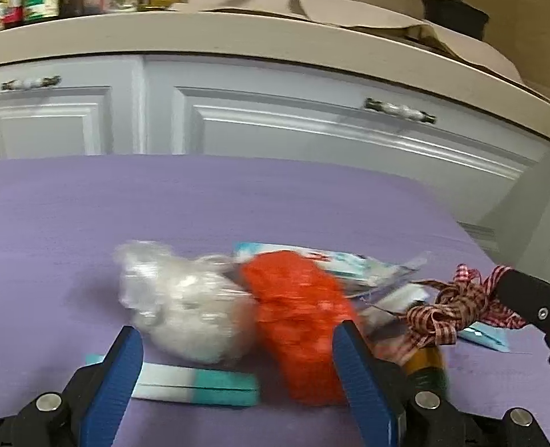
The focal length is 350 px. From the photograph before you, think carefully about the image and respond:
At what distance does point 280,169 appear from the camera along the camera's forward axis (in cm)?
40.7

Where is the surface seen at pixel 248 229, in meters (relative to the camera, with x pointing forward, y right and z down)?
(0.288, -0.021, 0.005)

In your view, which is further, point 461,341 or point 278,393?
point 461,341

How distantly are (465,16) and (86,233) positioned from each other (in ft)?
2.859

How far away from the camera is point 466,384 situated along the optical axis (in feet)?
0.586

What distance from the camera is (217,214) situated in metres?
0.302

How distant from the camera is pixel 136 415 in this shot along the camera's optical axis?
0.452 ft

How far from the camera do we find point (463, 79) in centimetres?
45.9

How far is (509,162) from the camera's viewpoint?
552mm

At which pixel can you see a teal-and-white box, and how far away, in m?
[198,385], 0.150 m

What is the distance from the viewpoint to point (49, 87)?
458mm

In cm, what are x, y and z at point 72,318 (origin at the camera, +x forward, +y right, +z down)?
(17.9, -12.0, 5.6)

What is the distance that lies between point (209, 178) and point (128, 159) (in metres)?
0.108

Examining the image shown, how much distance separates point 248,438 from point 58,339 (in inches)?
4.66

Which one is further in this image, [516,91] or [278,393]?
[516,91]

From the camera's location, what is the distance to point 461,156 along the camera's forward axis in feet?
1.811

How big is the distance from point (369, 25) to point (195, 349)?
0.524 meters

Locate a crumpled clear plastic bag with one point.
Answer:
[175, 305]

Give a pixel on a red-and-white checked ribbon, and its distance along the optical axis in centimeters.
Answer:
(455, 305), 16.1 centimeters

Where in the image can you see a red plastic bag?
(298, 328)

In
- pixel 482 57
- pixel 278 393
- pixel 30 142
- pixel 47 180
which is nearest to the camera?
pixel 278 393
